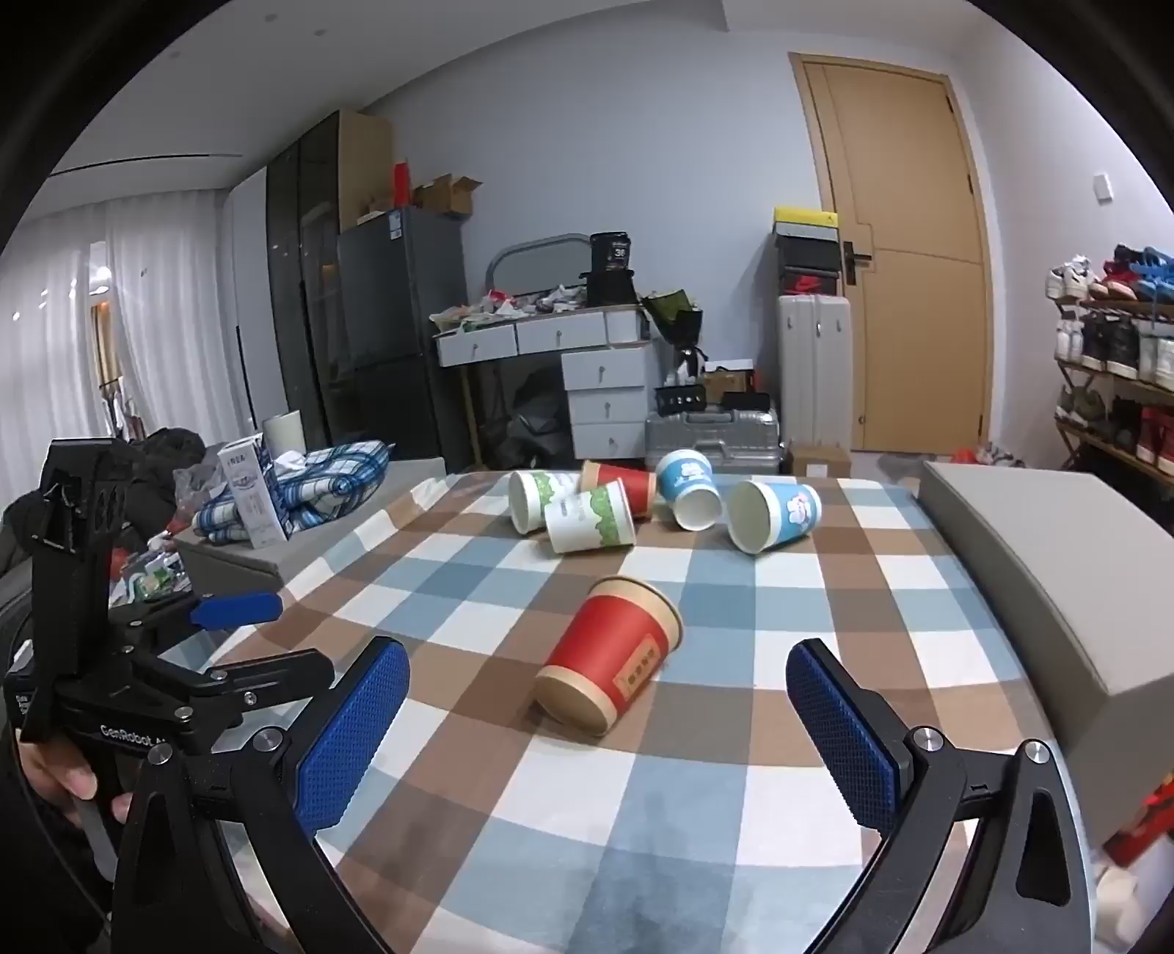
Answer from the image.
The side of the image the red paper cup at x=625, y=627 must move toward to reach the plaid cloth at x=344, y=475 is the left.
Camera depth of the plaid cloth at x=344, y=475 relative to the red paper cup at x=625, y=627: farther.
Toward the red paper cup at x=625, y=627, the plaid cloth at x=344, y=475 must move in the image in this vertical direction: down.
